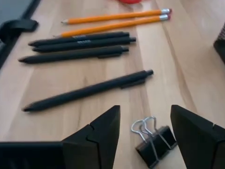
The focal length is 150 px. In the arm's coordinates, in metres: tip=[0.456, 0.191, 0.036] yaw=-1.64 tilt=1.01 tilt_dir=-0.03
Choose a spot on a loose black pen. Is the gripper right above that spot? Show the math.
Loose black pen: pixel (88, 90)
Going straight down, the gripper lands at: (144, 132)
Offset right in the picture ≈ -0.058 m
Offset up in the picture ≈ 0.043 m
Picture right, in the arm's axes = (cos(yaw), sin(yaw)) = (cos(-1.64), sin(-1.64)) = (-0.069, -0.998)
Picture up, in the arm's axes = (-sin(yaw), cos(yaw)) = (0.998, -0.069)
Move = offset right × picture right + offset up × picture up = -0.058 × (-0.069, -0.998) + 0.043 × (0.998, -0.069) = (0.047, 0.055) m
New position = tip + move = (0.456, 0.191) + (0.047, 0.055) = (0.503, 0.246) m
Length of the move = √(0.047² + 0.055²) = 0.072 m
Lined up (within 0.02 m)? 0.072 ≥ 0.02, so no
